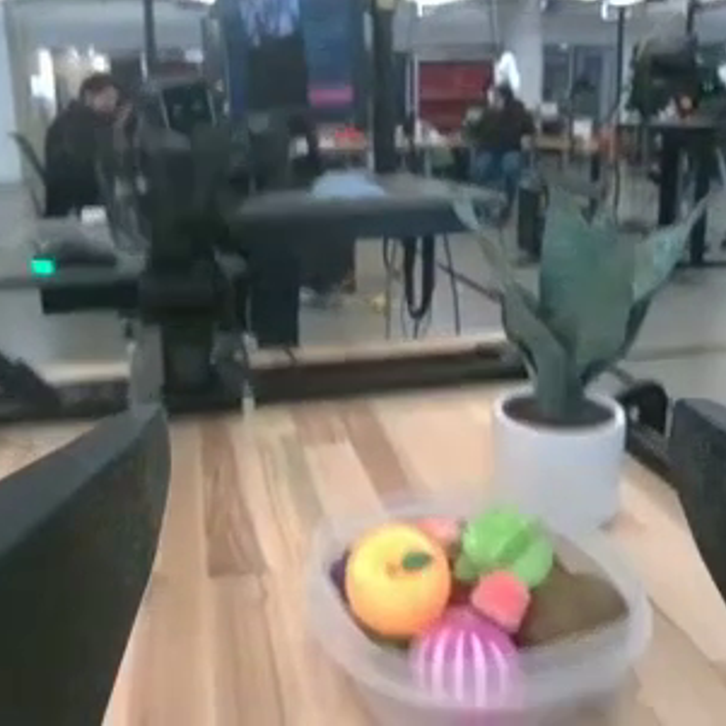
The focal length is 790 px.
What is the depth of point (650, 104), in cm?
481.8
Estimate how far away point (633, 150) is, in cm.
513.6
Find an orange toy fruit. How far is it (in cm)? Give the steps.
Pixel: (401, 568)
Edge pixels: (346, 582), (449, 582)
Size in pixels = 449 − 346 = 103 px
Actual size ≈ 5.1 cm
Depth = focal length × actual size / size in pixels = 790 × 5.1 / 103 = 39.1 cm
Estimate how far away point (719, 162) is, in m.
5.183
